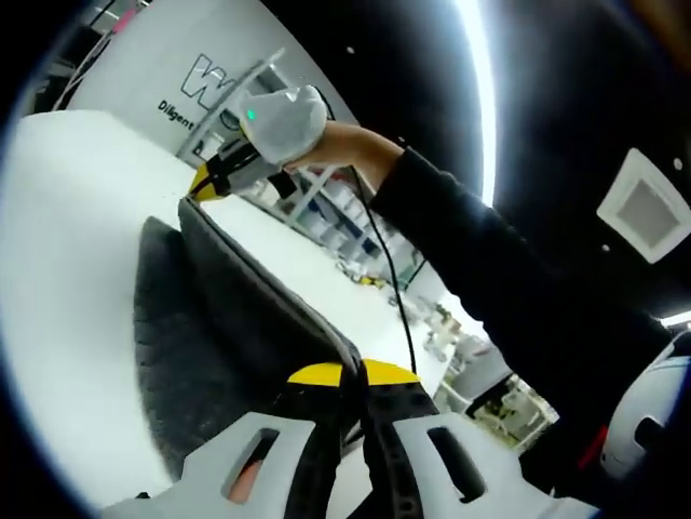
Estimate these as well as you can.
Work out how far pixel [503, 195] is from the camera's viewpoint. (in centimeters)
280.1 centimeters
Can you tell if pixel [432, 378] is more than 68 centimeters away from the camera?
no
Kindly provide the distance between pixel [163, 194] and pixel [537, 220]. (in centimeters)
401.5 centimeters
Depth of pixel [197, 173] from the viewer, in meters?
0.244 meters
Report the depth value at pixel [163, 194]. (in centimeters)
34.3 centimeters
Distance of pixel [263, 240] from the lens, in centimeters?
65.6 centimeters
